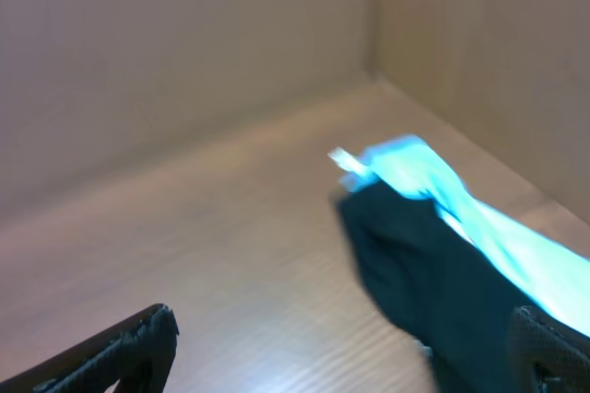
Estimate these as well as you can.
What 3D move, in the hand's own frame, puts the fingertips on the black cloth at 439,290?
Right by 10.8 centimetres, down by 18.9 centimetres, forward by 24.2 centimetres
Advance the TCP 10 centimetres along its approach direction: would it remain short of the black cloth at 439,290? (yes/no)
Yes
